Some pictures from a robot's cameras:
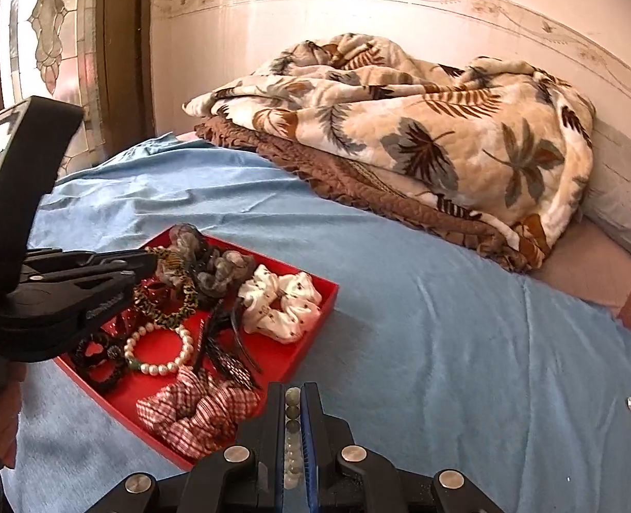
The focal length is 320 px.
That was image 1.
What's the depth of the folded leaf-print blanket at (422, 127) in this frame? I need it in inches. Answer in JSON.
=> {"estimate_in": 19.0}
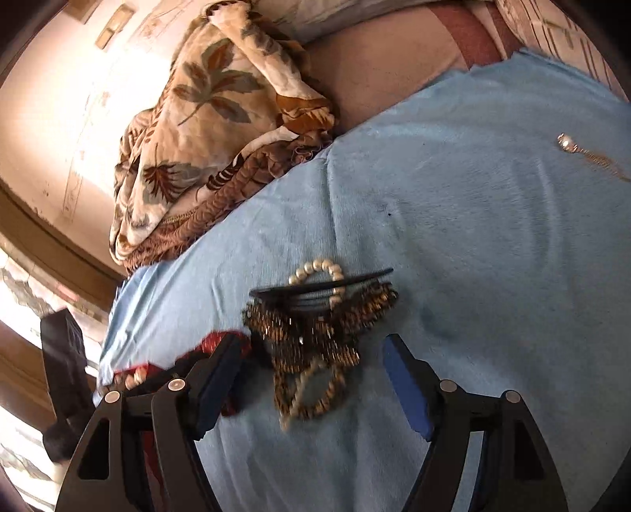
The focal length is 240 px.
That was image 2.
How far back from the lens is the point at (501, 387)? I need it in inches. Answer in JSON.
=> {"estimate_in": 3.2}
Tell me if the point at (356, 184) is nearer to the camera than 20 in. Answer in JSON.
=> {"estimate": true}
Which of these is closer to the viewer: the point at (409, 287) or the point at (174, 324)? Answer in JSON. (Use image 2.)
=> {"estimate": "point at (409, 287)"}
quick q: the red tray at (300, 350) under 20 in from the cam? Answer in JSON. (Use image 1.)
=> {"estimate": true}
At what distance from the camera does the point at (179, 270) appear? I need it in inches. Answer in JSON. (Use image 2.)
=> {"estimate_in": 16.8}
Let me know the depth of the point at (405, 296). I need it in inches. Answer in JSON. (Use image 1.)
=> {"estimate_in": 15.5}
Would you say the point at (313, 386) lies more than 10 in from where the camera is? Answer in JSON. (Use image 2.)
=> {"estimate": false}
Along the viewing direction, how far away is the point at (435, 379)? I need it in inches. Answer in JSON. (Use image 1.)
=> {"estimate_in": 11.6}
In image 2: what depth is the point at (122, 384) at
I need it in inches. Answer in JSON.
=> {"estimate_in": 10.5}
